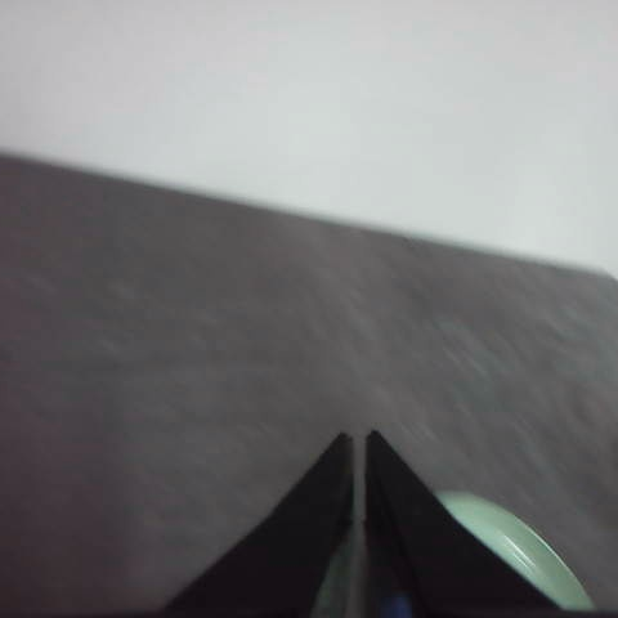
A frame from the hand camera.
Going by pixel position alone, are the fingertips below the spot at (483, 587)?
No.
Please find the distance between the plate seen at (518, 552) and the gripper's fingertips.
About 0.443 m.
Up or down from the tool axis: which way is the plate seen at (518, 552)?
Down.
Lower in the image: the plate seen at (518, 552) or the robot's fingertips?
The plate seen at (518, 552).
